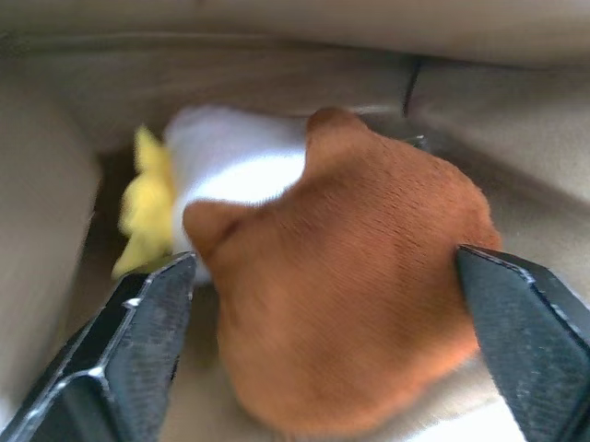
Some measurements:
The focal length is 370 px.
distance from the orange-brown plush toy at pixel x=356, y=303 to the white plush toy at pixel x=235, y=161 is roughly 7.5 cm
Point x=175, y=232 has a depth from the camera of 12.7 cm.
The camera's distance to the white plush toy at pixel x=235, y=161 comes out to 14.4 cm.
Point x=430, y=265 lies at a distance from point x=559, y=347 of about 3.8 cm.
Given point x=559, y=347 and the orange-brown plush toy at pixel x=356, y=303, the farther one from the lens is the orange-brown plush toy at pixel x=356, y=303.
A string stretched from point x=469, y=331 to point x=484, y=313 would measure 1.0 cm.
